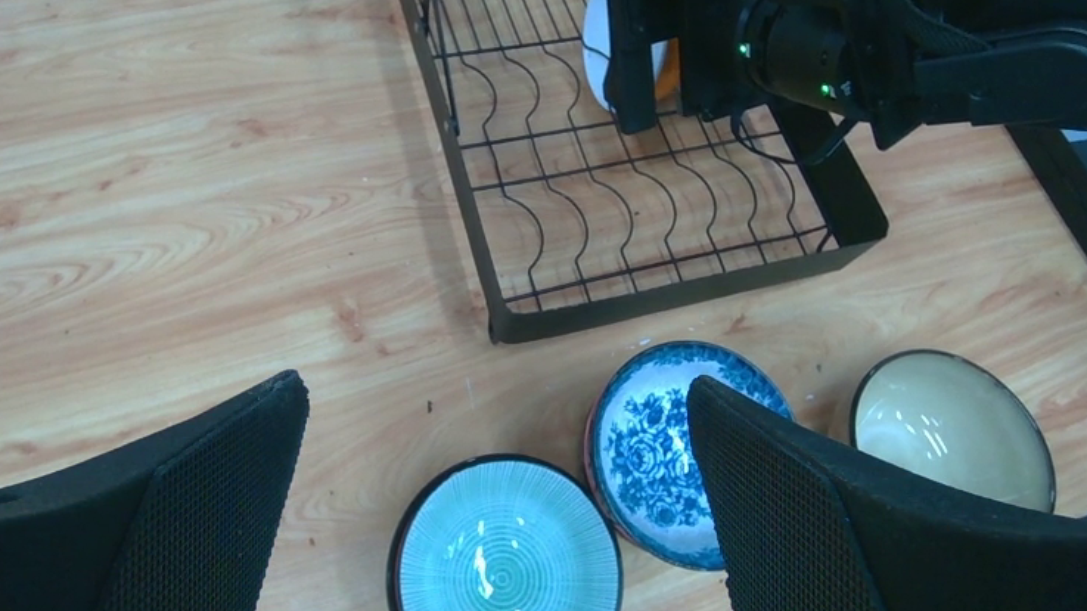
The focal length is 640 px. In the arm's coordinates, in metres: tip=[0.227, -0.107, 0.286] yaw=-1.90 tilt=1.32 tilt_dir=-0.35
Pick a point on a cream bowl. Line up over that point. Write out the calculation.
Cream bowl: pixel (944, 424)
Going straight down, the gripper lands at: (459, 505)
Offset right in the image ~ 0.323 m
Offset up in the image ~ 0.067 m
Image right, in the arm's axes = (cos(yaw), sin(yaw)) = (cos(-1.90), sin(-1.90)) = (-0.323, -0.946)
Image up, in the arm's axes = (-sin(yaw), cos(yaw)) = (0.946, -0.323)
Move = offset right * image right + offset up * image up = 0.323 * (-0.323, -0.946) + 0.067 * (0.946, -0.323) = (-0.041, -0.327) m
Goal = tip + move = (0.227, -0.107) + (-0.041, -0.327) = (0.186, -0.434) m
Distance to move = sqrt((-0.041)**2 + (-0.327)**2) = 0.330 m
Already lined up (within 0.02 m)? 0.330 >= 0.02, so no
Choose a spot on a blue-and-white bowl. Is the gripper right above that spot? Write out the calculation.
Blue-and-white bowl: pixel (645, 478)
Going straight down, the gripper lands at: (459, 505)
Offset right in the image ~ 0.109 m
Offset up in the image ~ 0.022 m
Image right, in the arm's axes = (cos(yaw), sin(yaw)) = (cos(-1.90), sin(-1.90)) = (-0.323, -0.946)
Image up, in the arm's axes = (-sin(yaw), cos(yaw)) = (0.946, -0.323)
Move = offset right * image right + offset up * image up = 0.109 * (-0.323, -0.946) + 0.022 * (0.946, -0.323) = (-0.014, -0.110) m
Goal = tip + move = (0.227, -0.107) + (-0.014, -0.110) = (0.213, -0.217) m
Distance to move = sqrt((-0.014)**2 + (-0.110)**2) = 0.111 m
Lined up (within 0.02 m)? 0.111 >= 0.02, so no
